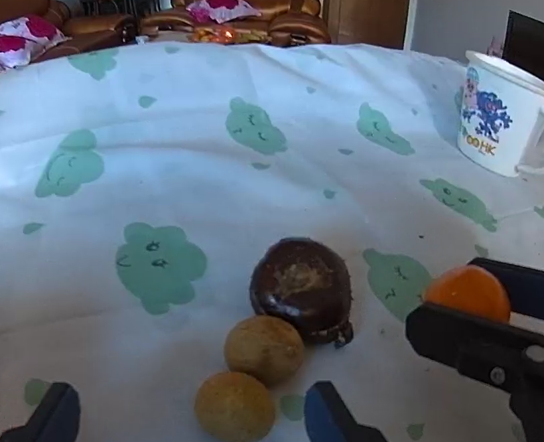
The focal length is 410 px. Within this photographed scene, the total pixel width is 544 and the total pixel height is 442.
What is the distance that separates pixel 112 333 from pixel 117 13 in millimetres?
3866

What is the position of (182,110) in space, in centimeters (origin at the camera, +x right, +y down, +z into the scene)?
(-6.7, -8.9, 31.0)

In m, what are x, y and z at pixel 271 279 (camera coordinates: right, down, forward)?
(0.000, 0.023, 0.159)

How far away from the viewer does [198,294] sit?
6.99 inches

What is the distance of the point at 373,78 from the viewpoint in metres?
0.38

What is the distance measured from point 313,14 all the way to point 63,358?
12.321ft

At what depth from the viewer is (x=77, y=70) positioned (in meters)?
0.29

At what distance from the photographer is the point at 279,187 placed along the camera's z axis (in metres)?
0.25

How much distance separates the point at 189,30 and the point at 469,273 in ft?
10.40

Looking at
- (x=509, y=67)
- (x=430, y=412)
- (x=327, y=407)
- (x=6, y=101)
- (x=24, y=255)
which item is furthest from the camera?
(x=509, y=67)

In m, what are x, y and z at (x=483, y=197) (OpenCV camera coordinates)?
(0.169, -0.024, 0.293)

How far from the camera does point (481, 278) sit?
5.13 inches

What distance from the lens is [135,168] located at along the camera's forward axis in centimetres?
25.9

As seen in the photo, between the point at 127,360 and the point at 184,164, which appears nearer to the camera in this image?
the point at 127,360

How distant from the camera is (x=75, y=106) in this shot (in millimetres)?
278

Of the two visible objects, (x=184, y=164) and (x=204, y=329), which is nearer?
(x=204, y=329)

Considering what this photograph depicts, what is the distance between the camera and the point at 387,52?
0.41m

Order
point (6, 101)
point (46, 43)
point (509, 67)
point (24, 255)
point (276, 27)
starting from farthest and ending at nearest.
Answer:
point (276, 27), point (46, 43), point (509, 67), point (6, 101), point (24, 255)

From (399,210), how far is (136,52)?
23.9 cm

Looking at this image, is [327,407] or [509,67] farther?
[509,67]

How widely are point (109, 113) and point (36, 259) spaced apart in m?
0.15

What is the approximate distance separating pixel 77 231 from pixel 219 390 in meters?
0.13

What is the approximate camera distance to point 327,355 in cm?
16.0
